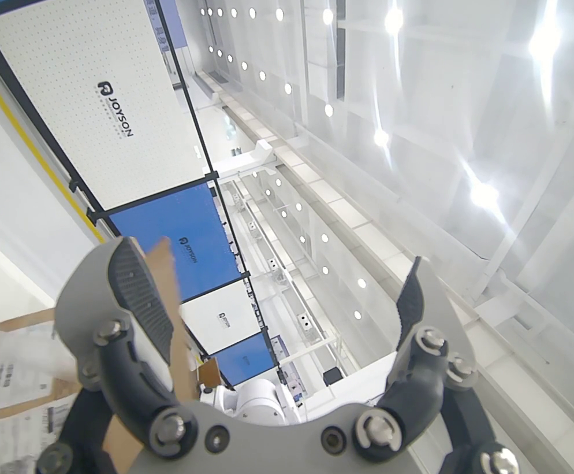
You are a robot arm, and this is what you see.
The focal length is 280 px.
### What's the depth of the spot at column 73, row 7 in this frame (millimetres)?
1596 millimetres

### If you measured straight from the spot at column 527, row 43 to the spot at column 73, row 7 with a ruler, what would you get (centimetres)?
468.0 centimetres

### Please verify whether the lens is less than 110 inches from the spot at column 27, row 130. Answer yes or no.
yes

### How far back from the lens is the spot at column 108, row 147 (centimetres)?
214.7 centimetres

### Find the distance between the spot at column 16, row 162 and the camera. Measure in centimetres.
158.2 centimetres

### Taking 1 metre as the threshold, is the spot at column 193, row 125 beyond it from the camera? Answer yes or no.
yes

